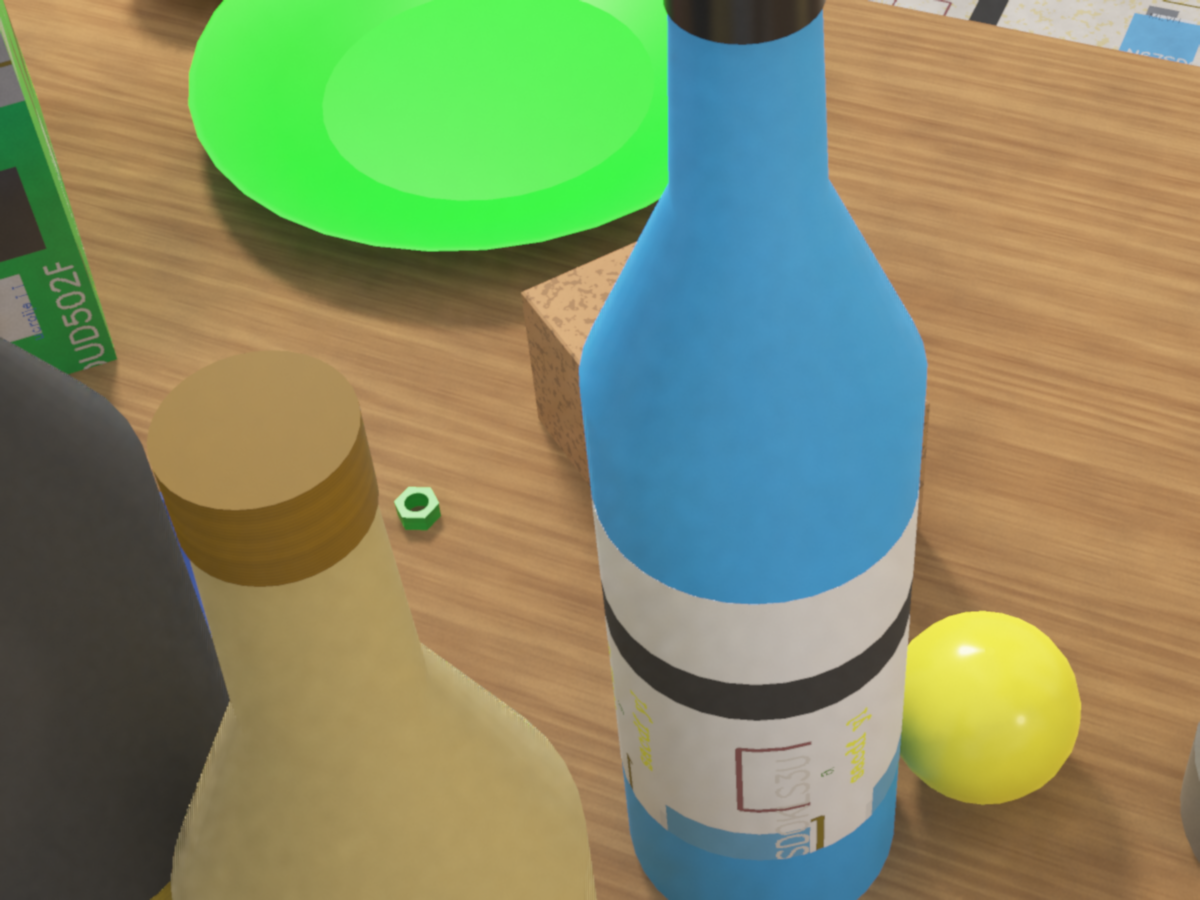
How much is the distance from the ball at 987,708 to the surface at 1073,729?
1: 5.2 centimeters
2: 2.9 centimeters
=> 2
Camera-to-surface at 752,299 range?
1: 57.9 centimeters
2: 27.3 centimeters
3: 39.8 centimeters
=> 3
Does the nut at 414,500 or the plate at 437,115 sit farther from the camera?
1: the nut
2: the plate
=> 2
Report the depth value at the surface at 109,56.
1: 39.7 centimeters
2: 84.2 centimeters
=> 2
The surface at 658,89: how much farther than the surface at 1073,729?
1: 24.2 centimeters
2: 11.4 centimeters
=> 1
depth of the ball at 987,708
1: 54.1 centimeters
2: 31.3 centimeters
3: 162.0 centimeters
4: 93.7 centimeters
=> 1
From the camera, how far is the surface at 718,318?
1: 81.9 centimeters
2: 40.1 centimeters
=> 2
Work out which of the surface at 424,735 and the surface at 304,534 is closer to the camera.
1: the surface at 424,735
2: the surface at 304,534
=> 2
